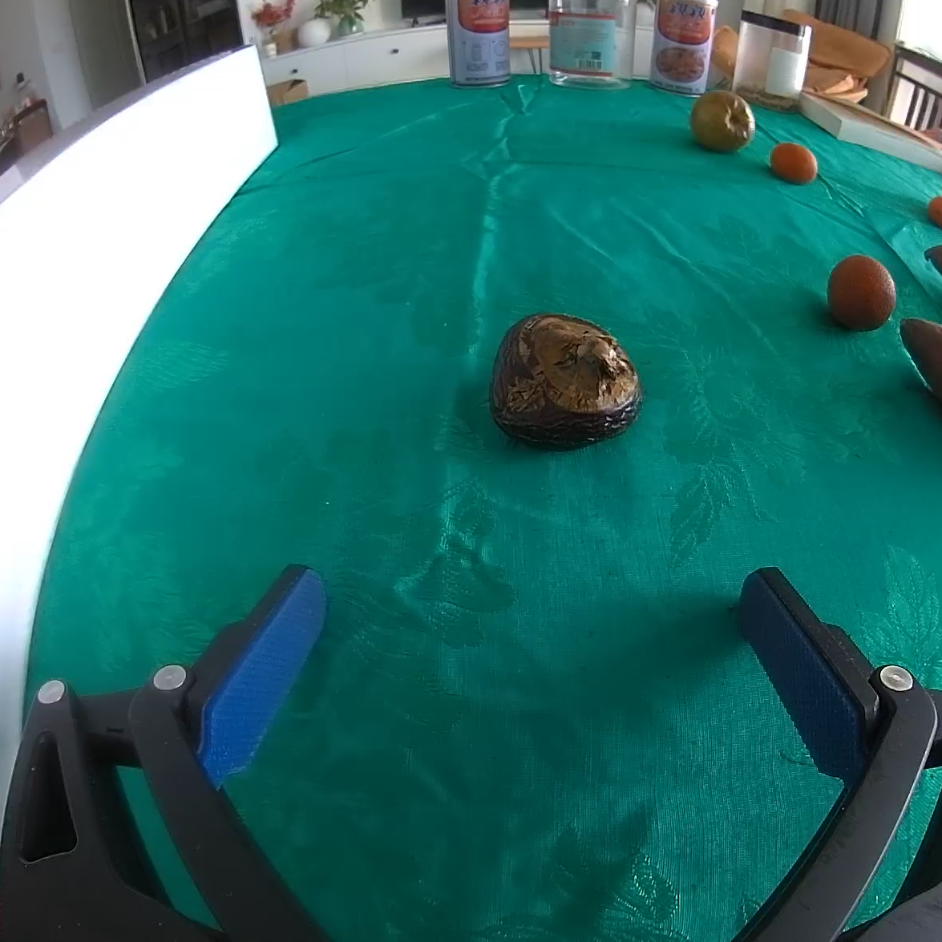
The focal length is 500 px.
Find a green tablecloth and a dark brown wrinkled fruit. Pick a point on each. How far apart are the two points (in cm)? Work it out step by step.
Green tablecloth: pixel (458, 237), depth ≈ 21.0 cm
Dark brown wrinkled fruit: pixel (566, 382), depth ≈ 12.5 cm
Difference in the image plane ≈ 8.6 cm
Depth difference = 21.0 - 12.5 = 8.5 cm
Distance = √(difference in the image plane² + depth difference²) = √(8.6² + 8.5²) = 12.1 cm
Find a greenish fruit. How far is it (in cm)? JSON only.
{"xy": [722, 123], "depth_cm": 27.6}
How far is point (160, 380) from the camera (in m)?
0.16
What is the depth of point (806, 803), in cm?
7.6
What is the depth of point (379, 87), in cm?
44.0
